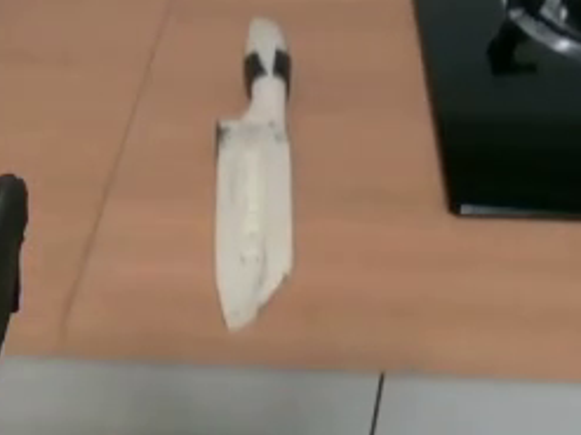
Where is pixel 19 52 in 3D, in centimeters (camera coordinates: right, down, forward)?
(-17.8, -10.8, 49.9)

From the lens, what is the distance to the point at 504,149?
1.468ft

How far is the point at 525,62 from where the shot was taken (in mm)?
508

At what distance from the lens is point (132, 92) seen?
1.550 feet

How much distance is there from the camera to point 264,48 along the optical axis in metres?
0.483

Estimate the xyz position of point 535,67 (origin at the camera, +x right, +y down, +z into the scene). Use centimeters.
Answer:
(15.8, -9.8, 50.5)

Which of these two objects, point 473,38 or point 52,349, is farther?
point 473,38

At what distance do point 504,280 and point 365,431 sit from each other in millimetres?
109

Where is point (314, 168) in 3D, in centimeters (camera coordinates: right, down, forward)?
(1.2, -2.8, 43.2)

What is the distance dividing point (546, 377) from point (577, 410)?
0.140 ft

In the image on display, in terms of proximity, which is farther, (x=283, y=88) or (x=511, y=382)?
(x=283, y=88)

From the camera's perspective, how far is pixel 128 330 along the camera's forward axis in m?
0.357

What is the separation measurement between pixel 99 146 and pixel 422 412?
228 mm

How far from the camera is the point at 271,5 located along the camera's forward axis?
55.0cm

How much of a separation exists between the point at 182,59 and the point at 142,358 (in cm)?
22.1

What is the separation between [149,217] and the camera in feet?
1.310

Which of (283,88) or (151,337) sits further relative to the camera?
(283,88)

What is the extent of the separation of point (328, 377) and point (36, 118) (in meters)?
0.229

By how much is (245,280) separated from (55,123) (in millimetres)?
168

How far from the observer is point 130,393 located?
394 millimetres

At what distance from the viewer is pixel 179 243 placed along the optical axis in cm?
38.7
